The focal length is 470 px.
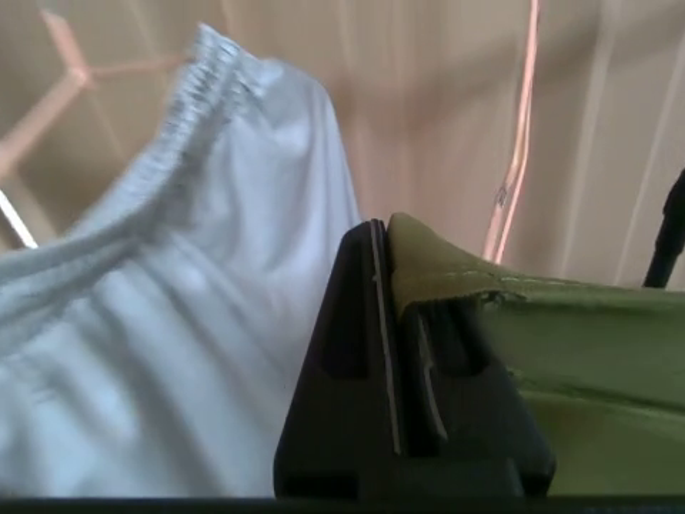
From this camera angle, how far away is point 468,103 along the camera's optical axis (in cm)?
53.5

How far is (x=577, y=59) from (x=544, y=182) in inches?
6.42

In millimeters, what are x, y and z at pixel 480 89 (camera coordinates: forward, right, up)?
(531, 159, 194)

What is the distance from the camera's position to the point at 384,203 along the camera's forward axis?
573 mm

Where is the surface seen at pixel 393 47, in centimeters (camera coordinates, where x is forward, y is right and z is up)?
(46.5, 5.1, 21.1)

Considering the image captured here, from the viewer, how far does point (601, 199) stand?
2.290ft

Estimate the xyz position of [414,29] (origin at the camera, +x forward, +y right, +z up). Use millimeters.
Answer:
(463, 73, 230)

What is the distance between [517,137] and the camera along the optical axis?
0.590 metres

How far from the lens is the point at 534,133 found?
0.596m

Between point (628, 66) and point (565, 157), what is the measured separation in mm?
132

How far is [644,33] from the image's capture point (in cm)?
56.5

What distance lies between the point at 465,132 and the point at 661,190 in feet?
1.444

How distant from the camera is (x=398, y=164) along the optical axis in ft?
1.787

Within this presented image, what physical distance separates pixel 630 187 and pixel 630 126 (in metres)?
0.115

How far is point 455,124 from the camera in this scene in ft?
1.784

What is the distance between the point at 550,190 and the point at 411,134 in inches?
10.19

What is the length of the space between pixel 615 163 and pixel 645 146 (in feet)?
0.212

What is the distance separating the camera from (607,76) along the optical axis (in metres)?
0.578
